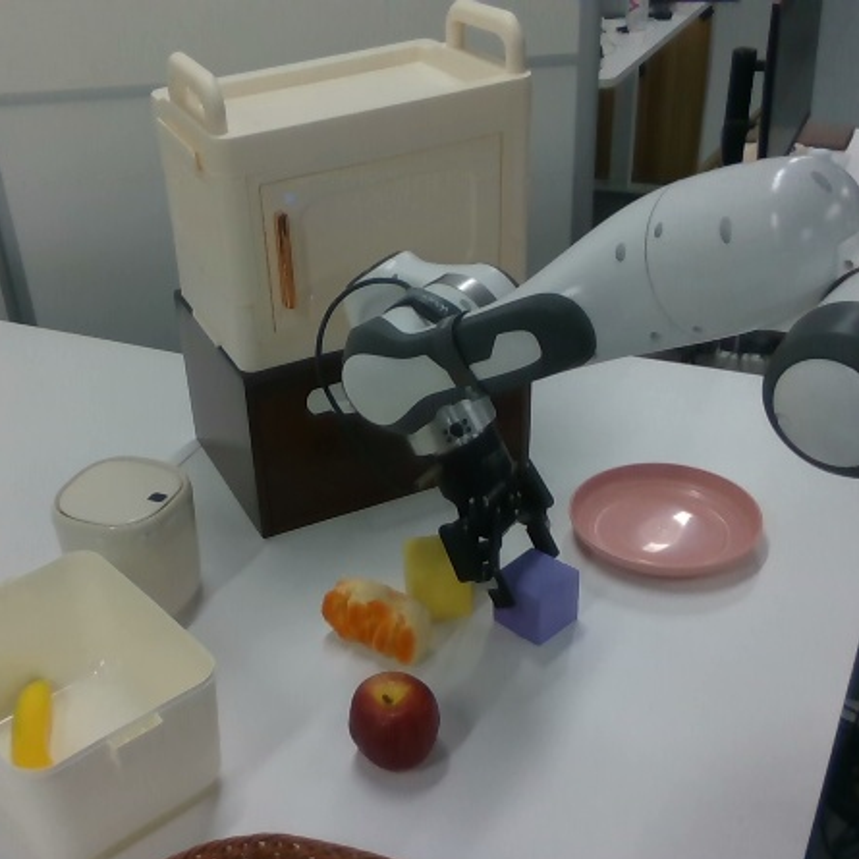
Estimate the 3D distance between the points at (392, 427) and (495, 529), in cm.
19.3
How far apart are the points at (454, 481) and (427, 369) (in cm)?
21.6
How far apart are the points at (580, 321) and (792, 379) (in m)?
0.176
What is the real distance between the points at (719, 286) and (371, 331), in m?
0.296
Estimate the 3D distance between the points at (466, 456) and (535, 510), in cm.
11.5
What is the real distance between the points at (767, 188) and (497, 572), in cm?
48.9
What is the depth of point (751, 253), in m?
0.712
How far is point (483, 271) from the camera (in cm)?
100.1
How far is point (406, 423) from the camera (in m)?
0.967
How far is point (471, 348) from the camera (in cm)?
87.1
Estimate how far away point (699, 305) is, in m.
0.756
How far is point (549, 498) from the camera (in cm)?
118.1
